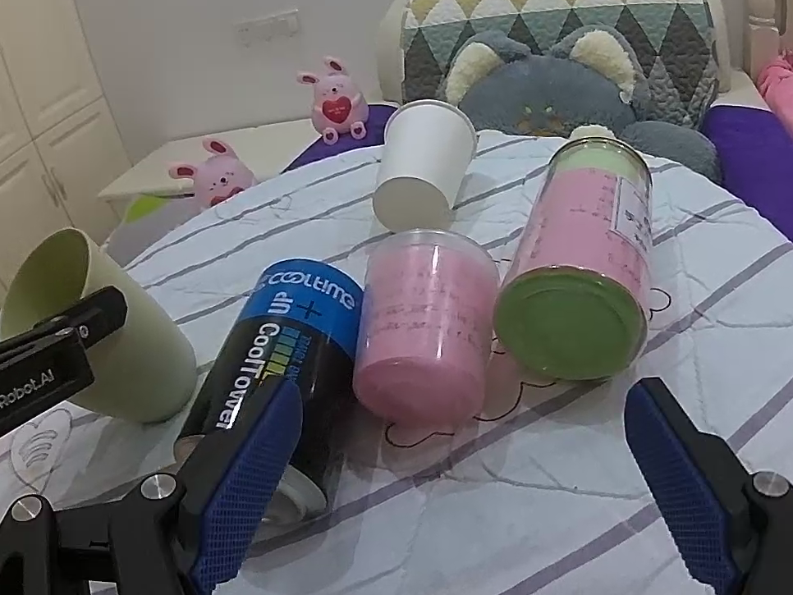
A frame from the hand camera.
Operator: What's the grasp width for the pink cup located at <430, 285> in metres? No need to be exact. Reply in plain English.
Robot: I'd say 0.06 m.
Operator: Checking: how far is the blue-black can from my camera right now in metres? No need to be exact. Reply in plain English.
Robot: Close to 0.21 m.
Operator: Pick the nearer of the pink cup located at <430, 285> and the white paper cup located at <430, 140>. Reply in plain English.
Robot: The pink cup, I think.
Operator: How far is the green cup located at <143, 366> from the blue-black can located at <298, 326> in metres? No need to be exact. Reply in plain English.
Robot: ~0.09 m
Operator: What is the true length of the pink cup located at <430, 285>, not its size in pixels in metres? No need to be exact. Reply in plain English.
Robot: I'd put the pink cup located at <430, 285> at 0.09 m.
